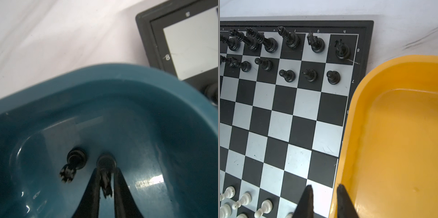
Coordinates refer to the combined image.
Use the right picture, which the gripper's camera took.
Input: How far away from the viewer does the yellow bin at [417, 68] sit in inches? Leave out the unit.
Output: 5
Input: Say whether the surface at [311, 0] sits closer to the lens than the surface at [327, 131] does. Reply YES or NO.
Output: NO
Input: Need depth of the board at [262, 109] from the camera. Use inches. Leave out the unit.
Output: 9
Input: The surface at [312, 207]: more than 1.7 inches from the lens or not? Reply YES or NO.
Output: YES
